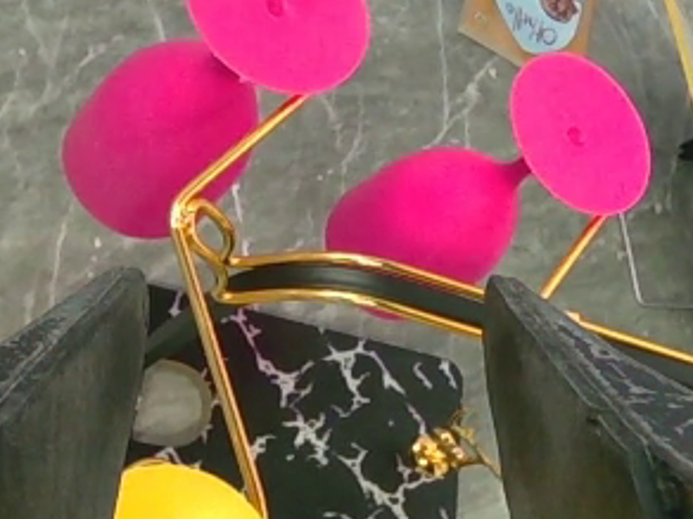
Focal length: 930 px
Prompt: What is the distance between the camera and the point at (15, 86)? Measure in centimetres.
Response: The point at (15, 86) sits about 59.4 centimetres away.

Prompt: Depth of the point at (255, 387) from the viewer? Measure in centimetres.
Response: Somewhere near 59.1 centimetres.

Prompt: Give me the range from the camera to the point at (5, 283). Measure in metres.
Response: Depth: 0.557 metres.

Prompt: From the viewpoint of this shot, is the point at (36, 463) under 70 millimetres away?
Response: no

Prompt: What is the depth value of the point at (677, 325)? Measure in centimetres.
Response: 80.4 centimetres.

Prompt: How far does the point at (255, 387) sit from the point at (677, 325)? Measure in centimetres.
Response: 40.0 centimetres

